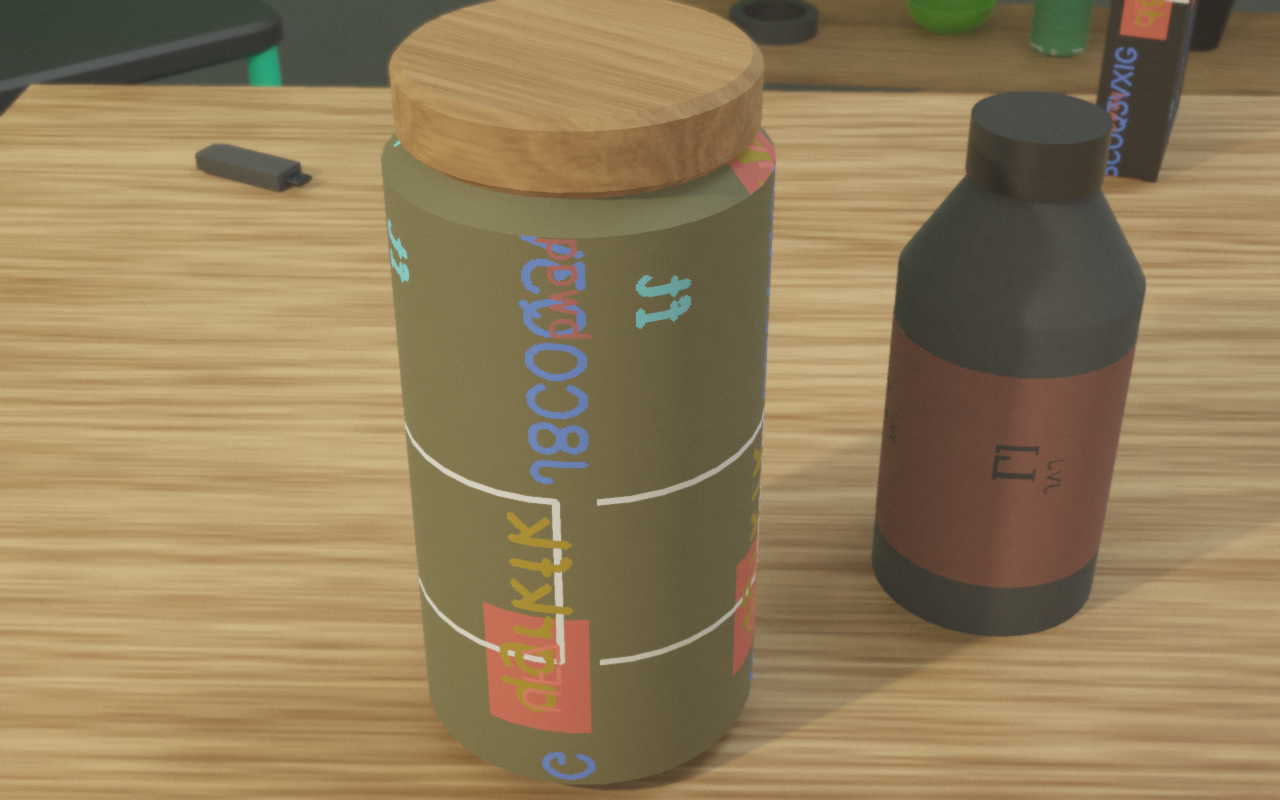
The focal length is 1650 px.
Operator: How far does the jar near (583, 374) lie from the point of view of this shot?
Robot: 294 millimetres
Operator: What's the distance from my viewpoint to the bottle near (1008, 377)?
Robot: 359 millimetres
Operator: What's the as-the-crow-flies distance from the spot at (824, 186) to the plug near (251, 167)?
Robot: 213 millimetres
Operator: For this image, determine the depth of the spot at (1073, 492).
Robot: 378 millimetres
